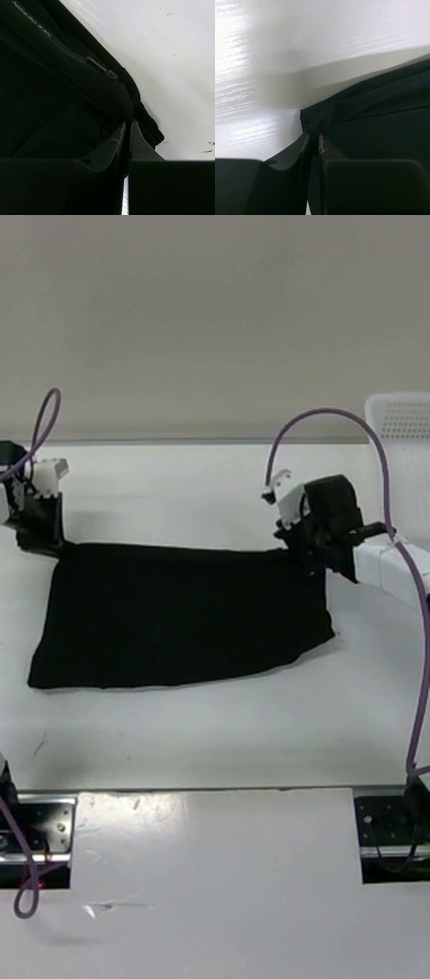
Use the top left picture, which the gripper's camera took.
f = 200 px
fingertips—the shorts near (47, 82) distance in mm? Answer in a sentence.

Distance is 88 mm.

